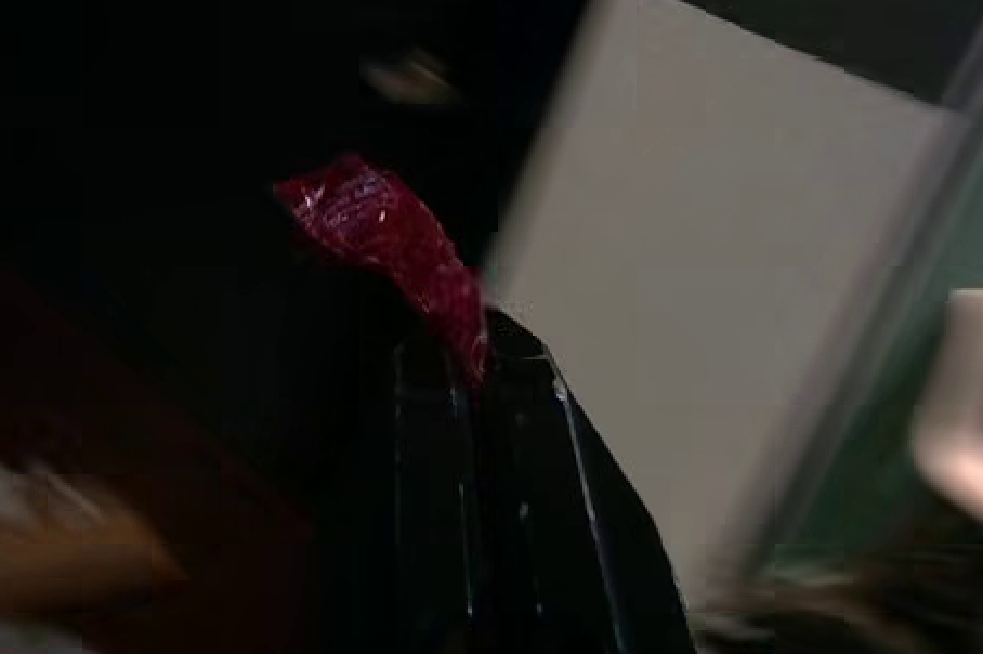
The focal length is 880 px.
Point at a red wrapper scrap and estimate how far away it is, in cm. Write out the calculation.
Location: (390, 245)
Opposite edges: (314, 172), (486, 327)
Size in the image = √((486 − 314)² + (327 − 172)²) = 232 px
Real size ≈ 2.6 cm
Depth = focal length × real size / size in the image = 880 × 2.6 / 232 = 9.9 cm
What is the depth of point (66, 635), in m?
0.33
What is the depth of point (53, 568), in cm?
35.0
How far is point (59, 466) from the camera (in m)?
0.43
